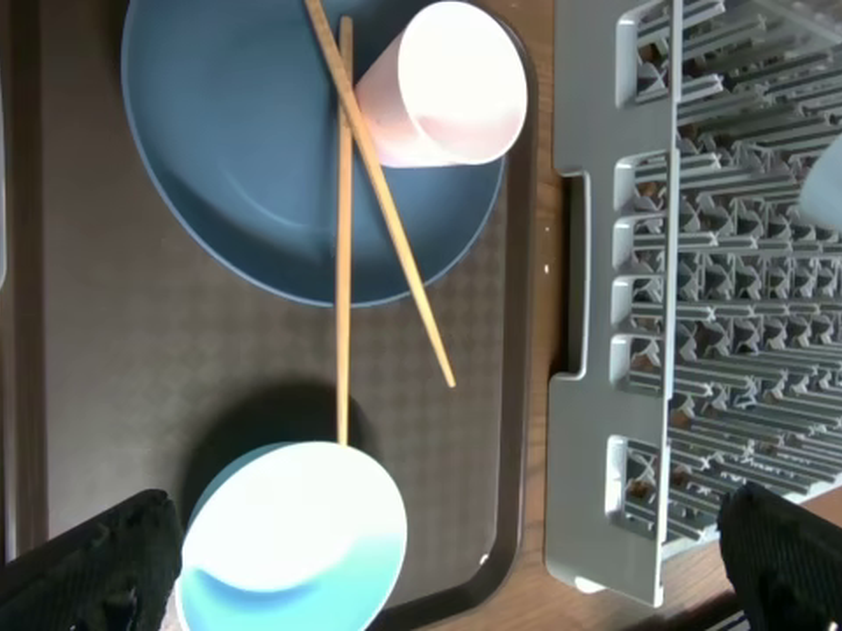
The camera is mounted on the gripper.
direction to move the blue plate at pixel (228, 95) to reach the pink cup, left or right: right
In this shot, the vertical image direction of the brown serving tray at pixel (167, 367) with respect to the blue plate at pixel (228, 95) is down.
Going from the pink cup at pixel (444, 85) to the brown serving tray at pixel (167, 367) in camera left/right, up/down and forward/back terms: 14.2 cm left, 14.3 cm down and 0.3 cm forward.
